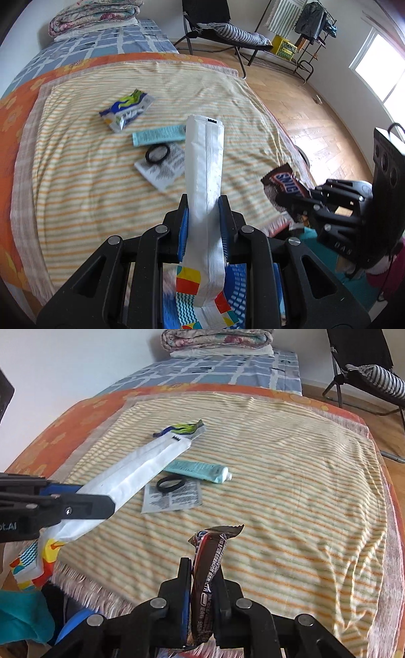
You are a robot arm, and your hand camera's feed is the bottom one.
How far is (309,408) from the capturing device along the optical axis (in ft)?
1.344

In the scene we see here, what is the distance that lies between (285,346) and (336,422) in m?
1.450

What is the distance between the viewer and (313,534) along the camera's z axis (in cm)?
21.5

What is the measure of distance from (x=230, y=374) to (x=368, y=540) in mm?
798

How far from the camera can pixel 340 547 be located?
0.648ft

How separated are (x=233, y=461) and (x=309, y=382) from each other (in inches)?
67.43

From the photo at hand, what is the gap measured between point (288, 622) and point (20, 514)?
5.37 inches

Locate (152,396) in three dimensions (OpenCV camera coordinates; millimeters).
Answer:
(-138, -278, 525)

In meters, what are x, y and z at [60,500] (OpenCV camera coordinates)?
(-0.090, 0.003, 0.107)

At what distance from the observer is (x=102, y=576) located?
0.679ft

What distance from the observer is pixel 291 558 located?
19.9 centimetres

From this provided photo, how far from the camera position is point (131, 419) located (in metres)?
0.449

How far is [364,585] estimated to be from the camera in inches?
6.36

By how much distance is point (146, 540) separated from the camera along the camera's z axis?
0.773 feet

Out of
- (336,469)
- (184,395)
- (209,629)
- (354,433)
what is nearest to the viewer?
(209,629)

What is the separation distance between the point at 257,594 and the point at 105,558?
18.4 centimetres

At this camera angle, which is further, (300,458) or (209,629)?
(300,458)

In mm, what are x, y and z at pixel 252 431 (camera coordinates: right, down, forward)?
(93, -116, 361)

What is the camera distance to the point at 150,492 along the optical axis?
0.282 metres

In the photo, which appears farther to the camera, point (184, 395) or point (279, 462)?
point (184, 395)

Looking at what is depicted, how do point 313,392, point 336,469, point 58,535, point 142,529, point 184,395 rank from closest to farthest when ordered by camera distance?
1. point 58,535
2. point 142,529
3. point 336,469
4. point 184,395
5. point 313,392

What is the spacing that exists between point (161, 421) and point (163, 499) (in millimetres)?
225
